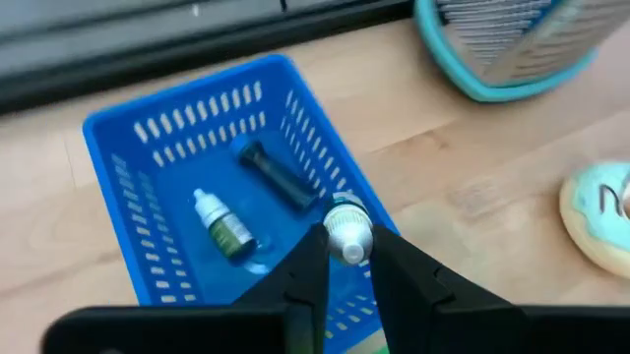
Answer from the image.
**Can you tell me whether the small bottle seen at (349, 234) or the dropper bottle seen at (222, 225) is closer to the camera? Answer in a sentence.**
Measured from the camera, the closer of the small bottle seen at (349, 234) and the dropper bottle seen at (222, 225) is the small bottle.

**Identify the one closer to the camera: the dark tube seen at (277, 176) or pixel (159, 31). Answer in a sentence.**
Of pixel (159, 31) and the dark tube seen at (277, 176), the one nearer the lens is the dark tube seen at (277, 176).

**Hey, which is nearer the camera, pixel (375, 328) or the blue basket seen at (128, 147)? Answer in a sentence.**
Comparing pixel (375, 328) and the blue basket seen at (128, 147), the smaller distance from the camera belongs to pixel (375, 328).

